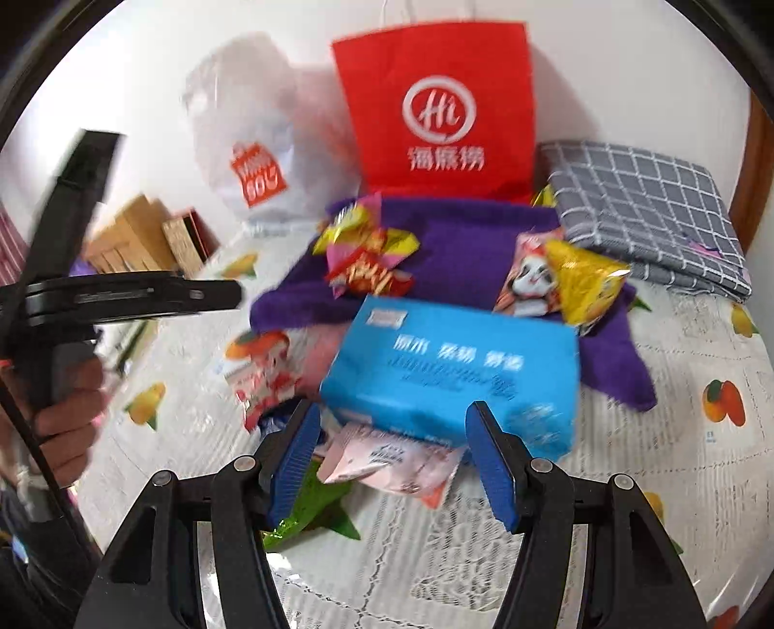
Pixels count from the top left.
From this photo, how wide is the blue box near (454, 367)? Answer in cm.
Just about 9.0 centimeters.
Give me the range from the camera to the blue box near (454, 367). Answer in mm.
Around 169 millimeters.
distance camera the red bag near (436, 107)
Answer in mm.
The camera is 272 millimeters from the red bag near (436, 107).
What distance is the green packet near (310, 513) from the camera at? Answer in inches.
Maybe 6.3 inches.
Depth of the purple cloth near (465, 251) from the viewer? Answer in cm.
32.9 centimeters from the camera.
